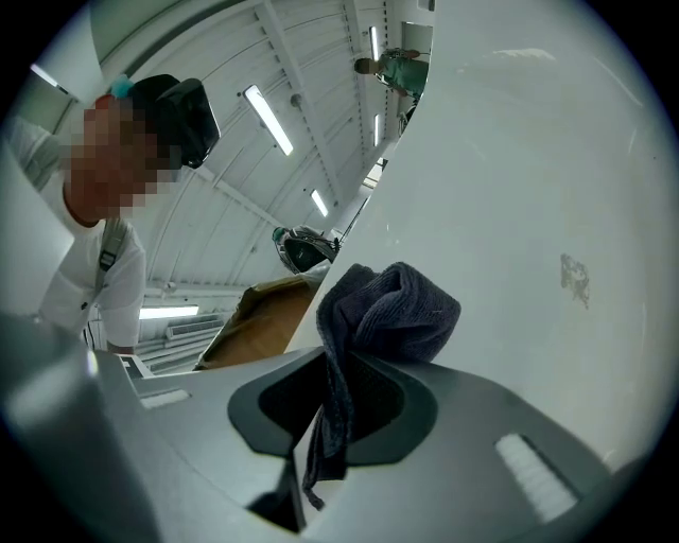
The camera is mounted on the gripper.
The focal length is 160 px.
Prompt: What's the z-distance of the cloth at column 387, row 314 from the camera in m? Roughly is fine.
Response: 0.1 m

Prompt: What is the distance between the camera and the spot at column 265, row 185 in m? Roughly is fine.
Response: 2.7 m

Prompt: For this image, determine the depth of the spot at column 350, row 207. Answer in m. Roughly is fine.
Response: 4.9 m

Prompt: Checking: how far is the spot at column 286, row 223 from my camera right now in m? Roughly is fine.
Response: 4.0 m

Prompt: What's the depth to the spot at column 230, row 255 in m? Roughly is fine.
Response: 2.9 m

